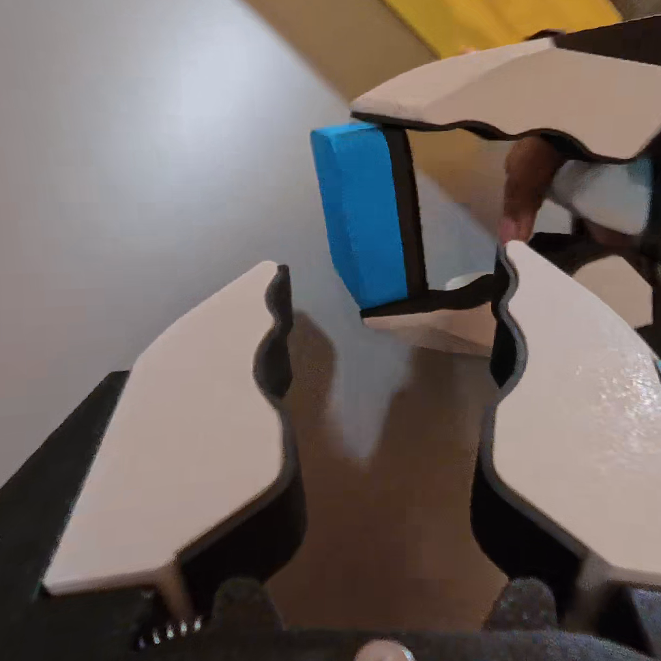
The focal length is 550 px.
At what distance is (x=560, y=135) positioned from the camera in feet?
0.472

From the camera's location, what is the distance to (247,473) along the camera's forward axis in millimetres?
76

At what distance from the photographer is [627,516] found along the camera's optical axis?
2.57 inches

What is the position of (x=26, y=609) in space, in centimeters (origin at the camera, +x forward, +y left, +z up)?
(6.5, 3.2, -3.0)

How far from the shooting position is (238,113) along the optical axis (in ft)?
0.752

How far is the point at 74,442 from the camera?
0.084 m

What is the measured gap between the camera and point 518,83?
138 mm

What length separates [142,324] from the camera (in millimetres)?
166

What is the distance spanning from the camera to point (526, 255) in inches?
4.61

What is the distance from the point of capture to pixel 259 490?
0.243 ft
